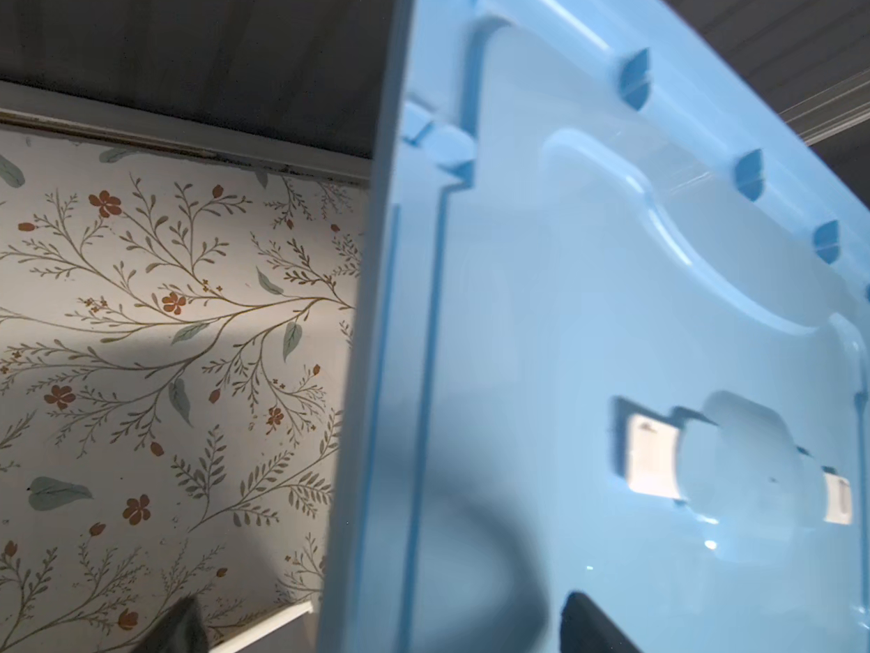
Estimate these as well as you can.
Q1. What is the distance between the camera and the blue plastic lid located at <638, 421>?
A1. 127 mm.

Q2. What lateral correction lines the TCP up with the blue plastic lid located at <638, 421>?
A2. Right by 71 mm.

